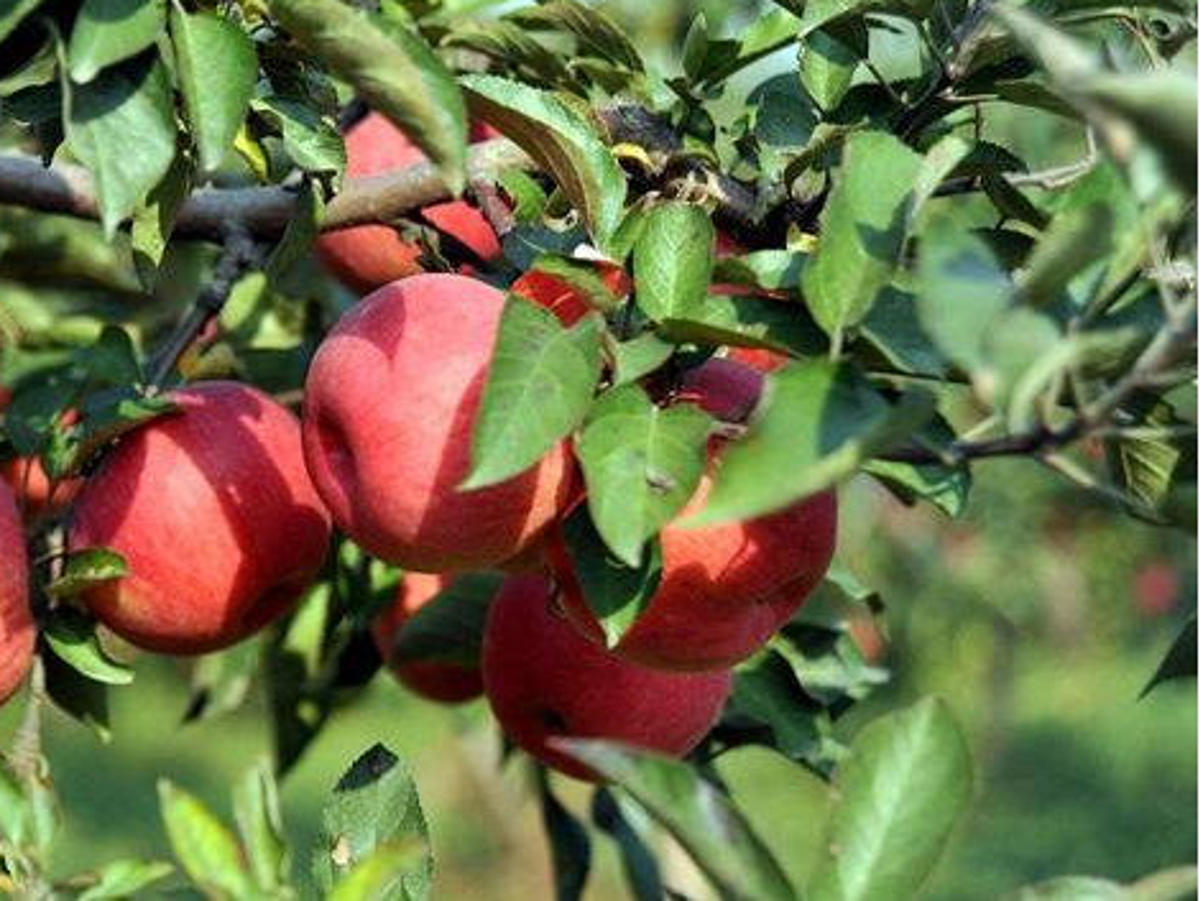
The ripe red apple located at (718, 557) is at a depth of 920 mm.
Measured from the camera, the thick tree branch located at (241, 200) is 1088 mm away.
Checking the green leaf located at (808, 440) against the point at (295, 550), the farther from the camera turns out to be the point at (295, 550).
The depth of the point at (1020, 317) is 754 mm.
The z-distance from the camera to the point at (1181, 144) is 729 mm.
The estimated depth of the point at (185, 575) from the camera is 1036 mm.
